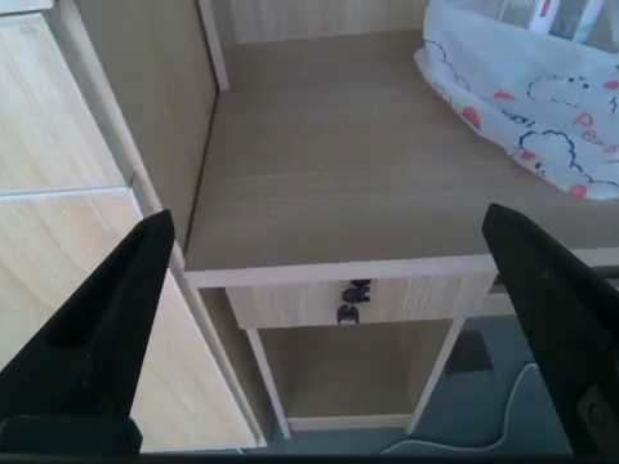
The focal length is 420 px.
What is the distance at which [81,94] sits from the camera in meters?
0.255

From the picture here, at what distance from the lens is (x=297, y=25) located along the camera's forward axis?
65.7 centimetres

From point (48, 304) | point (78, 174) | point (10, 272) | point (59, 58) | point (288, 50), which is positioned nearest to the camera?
point (59, 58)

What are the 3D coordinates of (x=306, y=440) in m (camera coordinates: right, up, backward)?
(-0.007, -0.454, -0.911)

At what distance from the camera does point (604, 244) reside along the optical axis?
0.405 m

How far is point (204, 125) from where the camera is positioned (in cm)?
50.7

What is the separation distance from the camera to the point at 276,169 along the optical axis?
48.2 cm

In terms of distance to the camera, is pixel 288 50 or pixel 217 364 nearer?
pixel 217 364

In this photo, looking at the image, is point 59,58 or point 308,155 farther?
point 308,155

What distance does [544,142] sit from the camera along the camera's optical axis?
0.411m

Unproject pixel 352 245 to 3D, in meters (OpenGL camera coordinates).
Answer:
(0.041, -0.013, -0.412)

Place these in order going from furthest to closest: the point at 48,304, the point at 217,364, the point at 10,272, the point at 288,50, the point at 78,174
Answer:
the point at 288,50, the point at 217,364, the point at 48,304, the point at 10,272, the point at 78,174

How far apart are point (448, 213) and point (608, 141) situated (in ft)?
0.473

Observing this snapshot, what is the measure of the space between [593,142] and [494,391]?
2.422 ft

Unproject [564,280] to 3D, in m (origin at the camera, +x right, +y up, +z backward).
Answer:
(0.057, -0.011, -0.097)

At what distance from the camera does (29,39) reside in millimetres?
229

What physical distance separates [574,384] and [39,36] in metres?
0.287

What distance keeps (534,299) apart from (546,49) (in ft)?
1.178

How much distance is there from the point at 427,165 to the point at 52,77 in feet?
1.207

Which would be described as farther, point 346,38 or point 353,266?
point 346,38

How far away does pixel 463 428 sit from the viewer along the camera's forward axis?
915mm

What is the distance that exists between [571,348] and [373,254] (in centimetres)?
31.3

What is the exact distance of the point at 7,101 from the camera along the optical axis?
0.843 feet
